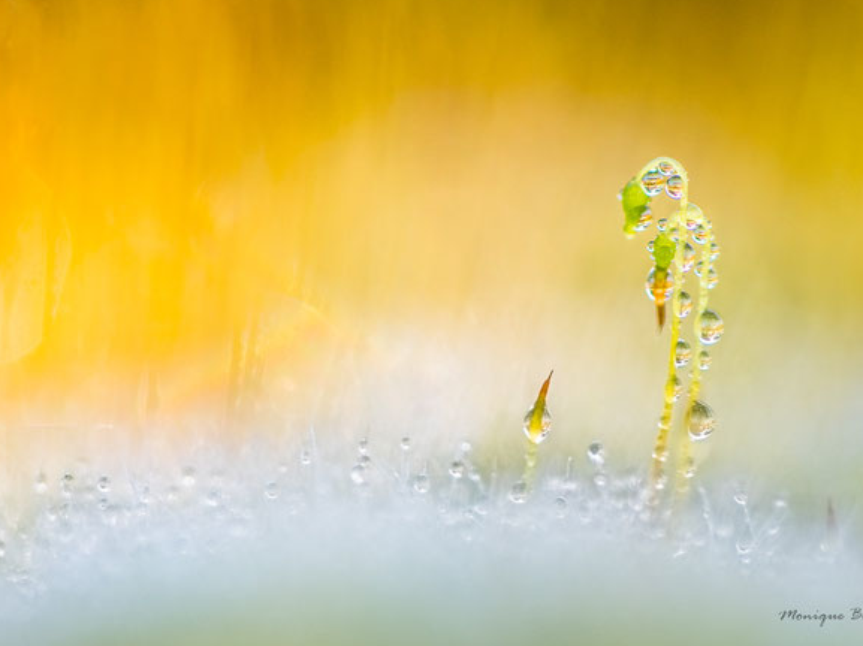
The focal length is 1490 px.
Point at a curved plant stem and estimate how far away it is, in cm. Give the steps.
Position in the image: (673, 337)
Edge pixels: (652, 498), (682, 169)
Apparent span = √((682 - 652)² + (498 - 169)²) = 330 px
Physical span ≈ 1.5 cm
Depth = focal length × physical span / apparent span = 1490 × 1.5 / 330 = 6.8 cm
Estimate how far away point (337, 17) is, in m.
0.069
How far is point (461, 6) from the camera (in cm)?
6.9
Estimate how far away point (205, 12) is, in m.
0.069
